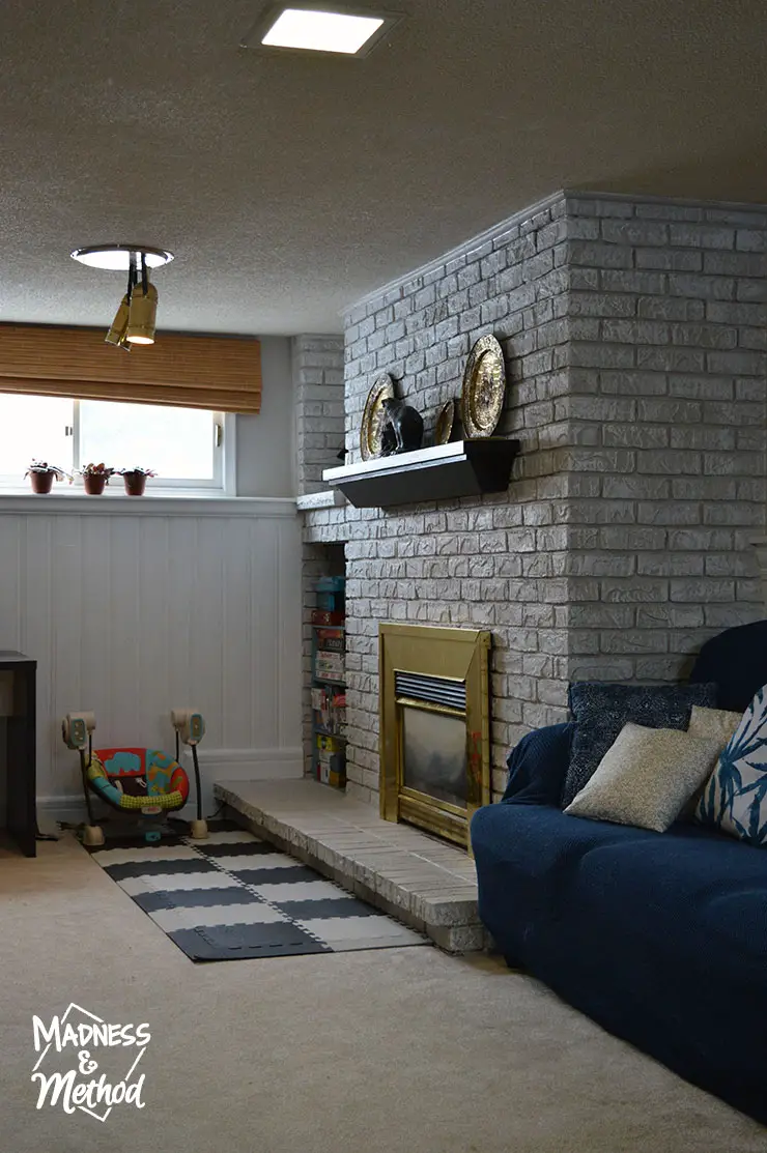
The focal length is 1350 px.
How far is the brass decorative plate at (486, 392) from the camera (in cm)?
473.0
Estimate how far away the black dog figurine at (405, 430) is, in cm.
514.8
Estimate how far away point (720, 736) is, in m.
3.84
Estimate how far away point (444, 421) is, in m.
5.01
